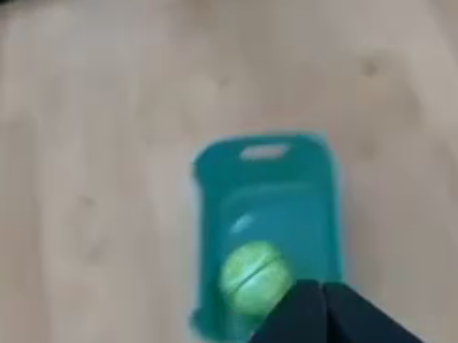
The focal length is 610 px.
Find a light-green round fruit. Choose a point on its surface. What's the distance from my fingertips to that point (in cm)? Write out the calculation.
Where the fingertips would meet: pixel (327, 314), depth ≈ 11.0 cm
Light-green round fruit: pixel (256, 274), depth ≈ 41.1 cm
Ahead = object depth − fingertip depth = 41.1 − 11.0 = 30.1 cm
Right of the fingertips ≈ -2.0 cm
Down from the fingertips ≈ 2.5 cm
Distance = √(ahead² + right² + down²) = √(30.1² + (-2.0)² + 2.5²) = 30.3 cm
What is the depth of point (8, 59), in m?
0.59
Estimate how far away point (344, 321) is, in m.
0.09
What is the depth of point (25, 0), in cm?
62.4
